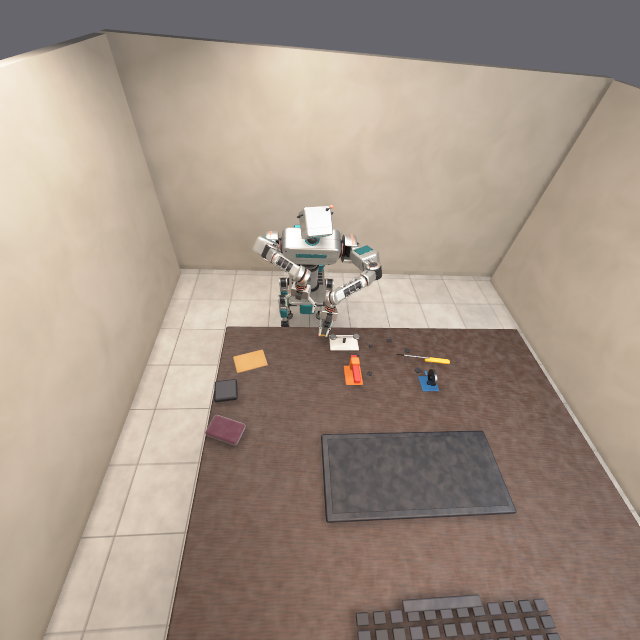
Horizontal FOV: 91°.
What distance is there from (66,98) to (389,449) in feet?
8.10

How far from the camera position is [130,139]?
2.33 m

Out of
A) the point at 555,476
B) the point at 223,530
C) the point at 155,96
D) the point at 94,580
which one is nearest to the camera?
the point at 223,530

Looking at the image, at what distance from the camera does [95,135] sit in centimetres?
191.5

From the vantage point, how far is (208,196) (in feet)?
9.53

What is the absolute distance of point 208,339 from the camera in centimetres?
286.3

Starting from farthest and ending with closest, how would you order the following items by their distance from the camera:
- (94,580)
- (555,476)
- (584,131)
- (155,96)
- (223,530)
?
(584,131), (155,96), (94,580), (555,476), (223,530)

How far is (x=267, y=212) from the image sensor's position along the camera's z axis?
3055 mm

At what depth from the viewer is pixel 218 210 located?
3.01 m

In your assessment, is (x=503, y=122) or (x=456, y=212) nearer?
(x=503, y=122)

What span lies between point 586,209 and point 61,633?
14.211 ft

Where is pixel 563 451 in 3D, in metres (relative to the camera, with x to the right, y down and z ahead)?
(1.261, 0.681, 1.633)

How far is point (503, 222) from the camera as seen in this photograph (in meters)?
3.28

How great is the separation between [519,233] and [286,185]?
2.44 metres

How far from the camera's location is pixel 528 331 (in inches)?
123.94

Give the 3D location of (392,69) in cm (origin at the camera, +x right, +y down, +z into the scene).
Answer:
(52.6, -181.7, 228.7)

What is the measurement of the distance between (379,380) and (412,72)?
2.24 m

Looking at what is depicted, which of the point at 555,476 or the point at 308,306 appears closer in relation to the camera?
the point at 555,476

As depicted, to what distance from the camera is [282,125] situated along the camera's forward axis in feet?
8.24

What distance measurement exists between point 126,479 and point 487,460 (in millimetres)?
2166

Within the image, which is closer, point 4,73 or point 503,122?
point 4,73

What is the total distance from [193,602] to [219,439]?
0.58 m

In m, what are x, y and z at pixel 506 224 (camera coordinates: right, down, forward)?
(1.953, -1.000, 3.301)
